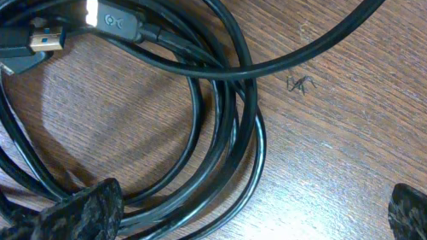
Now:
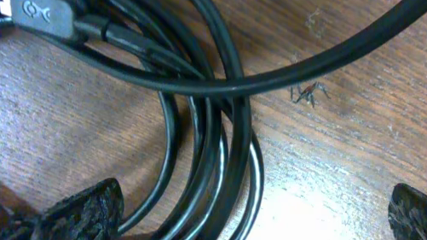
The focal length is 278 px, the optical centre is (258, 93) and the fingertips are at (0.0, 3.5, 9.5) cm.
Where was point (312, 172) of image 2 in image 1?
[303, 146]
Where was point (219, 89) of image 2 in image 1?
[233, 74]
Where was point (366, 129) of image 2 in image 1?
[345, 112]
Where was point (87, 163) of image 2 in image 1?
[131, 136]
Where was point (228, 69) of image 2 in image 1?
[241, 60]
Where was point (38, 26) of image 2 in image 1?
[113, 31]
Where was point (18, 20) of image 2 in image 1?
[100, 27]
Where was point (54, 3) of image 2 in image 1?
[125, 16]
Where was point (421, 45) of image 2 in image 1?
[384, 48]
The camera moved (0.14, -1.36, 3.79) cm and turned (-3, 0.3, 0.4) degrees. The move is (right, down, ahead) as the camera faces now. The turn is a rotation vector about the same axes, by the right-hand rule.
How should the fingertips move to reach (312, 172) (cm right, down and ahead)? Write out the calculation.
Match in image 1: (303, 146)
Lens distortion: small
Corrected for the turn = (303, 146) rotated by (3, -0.3, -0.4) degrees = (301, 131)
Parallax in y = 131 - 172 = -41 px
Pixels from centre = 131 - 93 = 38 px
Depth = (focal length * move down - pixels from centre * move ahead) / parallax = (278 * (-1.36) - 38 * 3.79) / (-41) = (-378.08 - 144.02) / (-41) = -522.1 / (-41) = 12.7 cm
Right of the camera = (x - centre x) * depth / focal length = (312 - 258) * 12.7 / 278 = 2.5 cm
Down from the camera = (y - centre y) * depth / focal length = (172 - 93) * 12.7 / 278 = 3.6 cm
From the fingertips = (right, down, depth) - fingertips = (2.5, 3.6, 12.7) - (0.0, 3.5, 9.5) = (2.5, 0.1, 3.2) cm
Between the fingers? no
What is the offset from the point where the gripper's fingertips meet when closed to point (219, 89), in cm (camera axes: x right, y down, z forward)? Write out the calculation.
Match in image 1: (233, 74)
Lens distortion: small
Corrected for the turn = (233, 74) rotated by (3, -0.3, -0.4) degrees = (231, 59)
Parallax in y = 59 - 89 = -30 px
Pixels from centre = 59 - 93 = -34 px
Depth = (focal length * move down - pixels from centre * move ahead) / parallax = (278 * (-1.36) - (-34) * 3.79) / (-30) = (-378.08 - (-128.86)) / (-30) = -249.22 / (-30) = 8.3 cm
Right of the camera = (x - centre x) * depth / focal length = (219 - 258) * 8.3 / 278 = -1.2 cm
Down from the camera = (y - centre y) * depth / focal length = (89 - 93) * 8.3 / 278 = -0.1 cm
From the fingertips = (right, down, depth) - fingertips = (-1.2, -0.1, 8.3) - (0.0, 3.5, 9.5) = (-1.2, -3.6, -1.2) cm
Between the fingers? no
